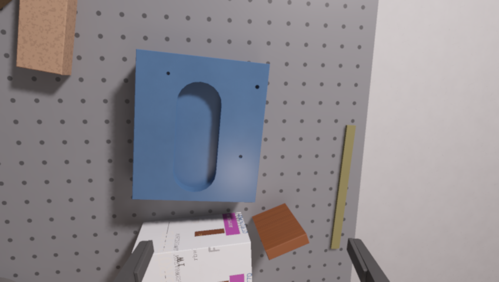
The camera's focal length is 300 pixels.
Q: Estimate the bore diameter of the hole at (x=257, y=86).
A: Around 0.5 cm.
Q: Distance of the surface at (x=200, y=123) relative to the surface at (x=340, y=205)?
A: Around 25.6 cm.
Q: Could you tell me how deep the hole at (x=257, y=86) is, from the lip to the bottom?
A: Around 0.9 cm.
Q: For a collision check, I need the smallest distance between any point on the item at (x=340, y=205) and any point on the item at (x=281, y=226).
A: Around 7.7 cm.
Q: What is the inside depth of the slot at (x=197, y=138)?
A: Around 1.7 cm.
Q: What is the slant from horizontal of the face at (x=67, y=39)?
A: Around 89°.
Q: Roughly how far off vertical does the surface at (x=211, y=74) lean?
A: Around 90°.
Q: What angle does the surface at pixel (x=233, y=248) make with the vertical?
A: Around 89°.
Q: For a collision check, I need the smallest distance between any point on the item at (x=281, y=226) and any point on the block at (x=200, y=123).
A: Around 4.6 cm.
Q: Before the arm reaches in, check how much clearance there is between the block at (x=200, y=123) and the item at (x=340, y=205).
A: Around 13.8 cm.
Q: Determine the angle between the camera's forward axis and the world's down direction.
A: Around 15°.
